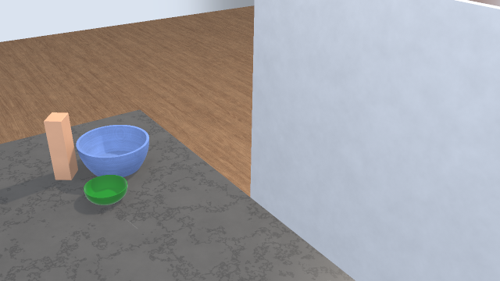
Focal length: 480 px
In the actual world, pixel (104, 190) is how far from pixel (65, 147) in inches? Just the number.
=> 4.2
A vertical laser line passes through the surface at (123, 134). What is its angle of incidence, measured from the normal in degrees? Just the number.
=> 77
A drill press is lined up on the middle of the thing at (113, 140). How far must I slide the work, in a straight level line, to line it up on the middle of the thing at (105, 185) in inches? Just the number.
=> 4.3
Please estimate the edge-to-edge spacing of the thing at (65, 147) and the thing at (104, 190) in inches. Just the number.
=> 2.3
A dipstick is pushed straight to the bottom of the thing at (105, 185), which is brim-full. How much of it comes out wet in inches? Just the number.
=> 0.9
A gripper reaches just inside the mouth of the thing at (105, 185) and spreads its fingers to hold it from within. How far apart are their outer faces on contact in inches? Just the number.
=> 2.8
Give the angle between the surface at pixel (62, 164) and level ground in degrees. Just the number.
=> 90
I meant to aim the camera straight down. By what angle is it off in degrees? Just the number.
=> 62
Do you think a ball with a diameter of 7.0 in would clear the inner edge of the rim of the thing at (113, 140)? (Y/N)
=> N
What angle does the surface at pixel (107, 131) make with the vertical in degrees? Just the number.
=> 8
